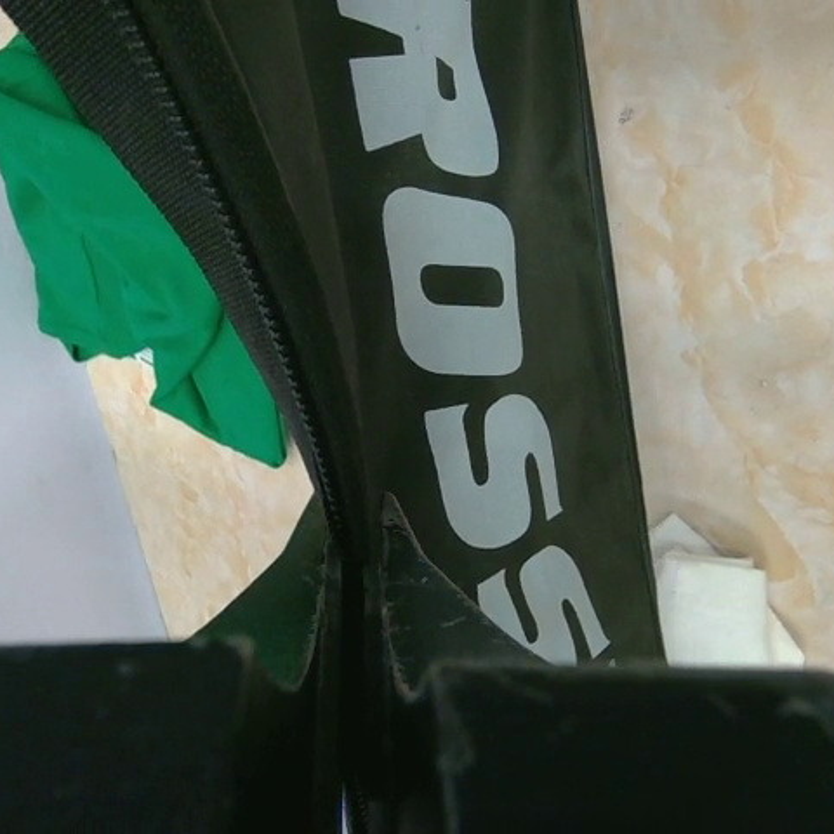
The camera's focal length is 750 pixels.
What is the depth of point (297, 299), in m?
0.10
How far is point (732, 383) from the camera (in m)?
0.26
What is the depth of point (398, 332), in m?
0.16
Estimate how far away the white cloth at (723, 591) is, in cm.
26.4
